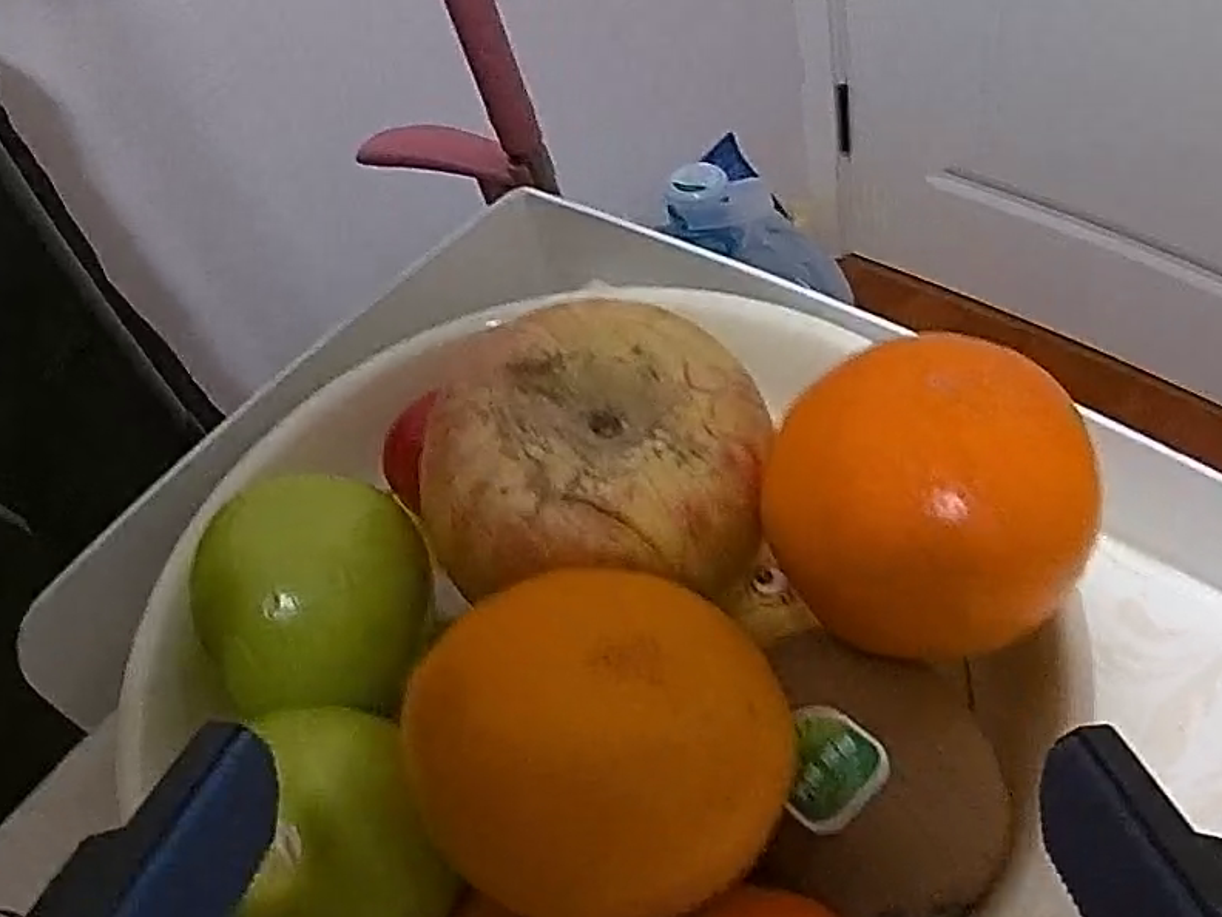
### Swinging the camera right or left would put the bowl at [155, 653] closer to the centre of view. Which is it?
left

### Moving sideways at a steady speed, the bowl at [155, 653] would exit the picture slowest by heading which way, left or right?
right

